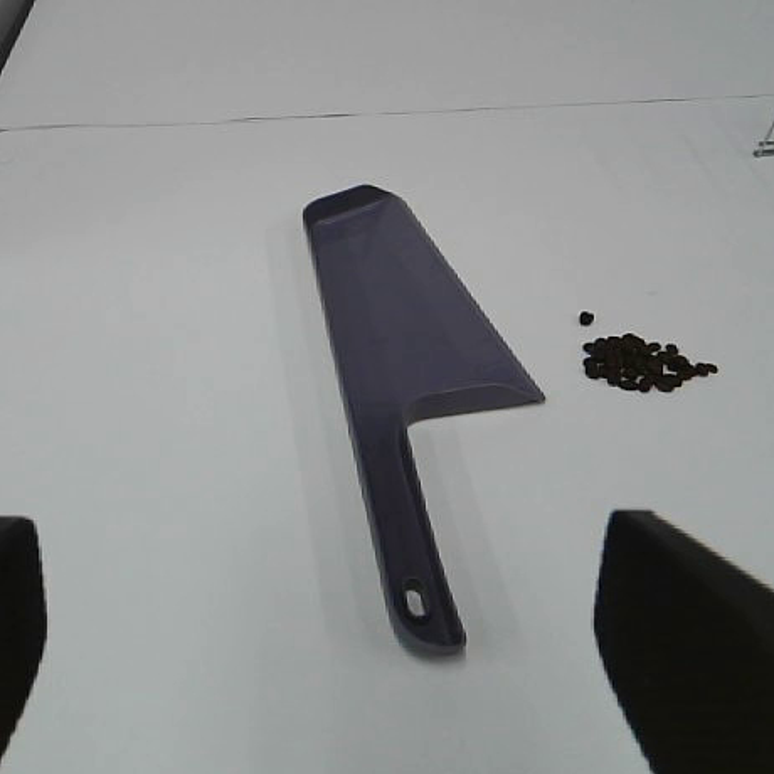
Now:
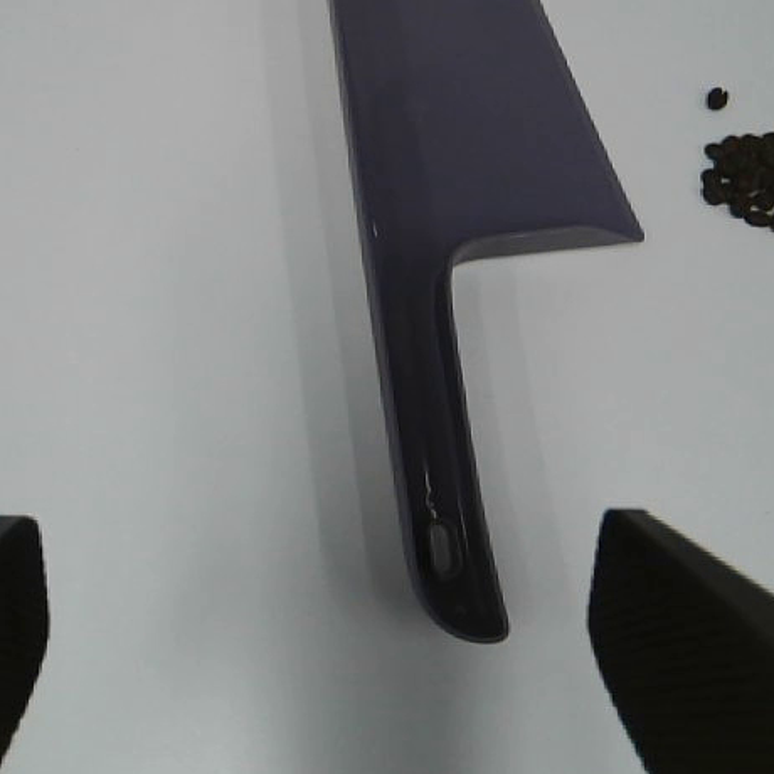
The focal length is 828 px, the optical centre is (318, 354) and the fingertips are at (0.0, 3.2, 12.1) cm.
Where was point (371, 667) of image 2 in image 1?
[364, 693]
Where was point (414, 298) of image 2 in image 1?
[383, 441]
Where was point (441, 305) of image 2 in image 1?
[404, 443]
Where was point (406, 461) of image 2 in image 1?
[383, 543]
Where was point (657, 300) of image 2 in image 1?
[563, 438]
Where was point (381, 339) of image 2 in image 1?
[361, 467]
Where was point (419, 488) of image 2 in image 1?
[394, 559]
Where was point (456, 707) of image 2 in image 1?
[434, 718]
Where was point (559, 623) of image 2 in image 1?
[511, 656]
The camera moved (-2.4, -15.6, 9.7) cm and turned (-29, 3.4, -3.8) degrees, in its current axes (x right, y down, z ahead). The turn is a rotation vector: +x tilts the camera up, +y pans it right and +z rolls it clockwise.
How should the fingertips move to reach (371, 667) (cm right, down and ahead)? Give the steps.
Same point in image 1: (364, 693)
Lens distortion: small
Corrected for the turn = (364, 693) rotated by (29, -3.4, 3.8) degrees = (305, 257)
Parallax in y = 257 - 667 = -410 px
Pixels from centre = 257 - 354 = -97 px
Depth = (focal length × move down - pixels from centre × move ahead) / parallax = (828 × (-15.6) - (-97) × 9.7) / (-410) = (-12916.8 - (-940.9)) / (-410) = -11975.9 / (-410) = 29.2 cm
Right of the camera = (x - centre x) × depth / focal length = (371 - 318) × 29.2 / 828 = 1.9 cm
Down from the camera = (y - centre y) × depth / focal length = (667 - 354) × 29.2 / 828 = 11.0 cm
From the fingertips = (right, down, depth) - fingertips = (1.9, 11.0, 29.2) - (0.0, 3.2, 12.1) = (1.9, 7.8, 17.1) cm
Is that point where the fingertips would close? no
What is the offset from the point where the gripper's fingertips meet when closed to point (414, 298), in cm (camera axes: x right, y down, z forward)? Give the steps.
Same point in image 1: (383, 441)
Lens distortion: small
Corrected for the turn = (383, 441) rotated by (29, -3.4, 3.8) degrees = (344, 6)
Parallax in y = 6 - 298 = -292 px
Pixels from centre = 6 - 354 = -348 px
Depth = (focal length × move down - pixels from centre × move ahead) / parallax = (828 × (-15.6) - (-348) × 9.7) / (-292) = (-12916.8 - (-3375.6)) / (-292) = -9541.2 / (-292) = 32.7 cm
Right of the camera = (x - centre x) × depth / focal length = (414 - 318) × 32.7 / 828 = 3.8 cm
Down from the camera = (y - centre y) × depth / focal length = (298 - 354) × 32.7 / 828 = -2.2 cm
From the fingertips = (right, down, depth) - fingertips = (3.8, -2.2, 32.7) - (0.0, 3.2, 12.1) = (3.8, -5.4, 20.6) cm
Is that point where the fingertips would close? no
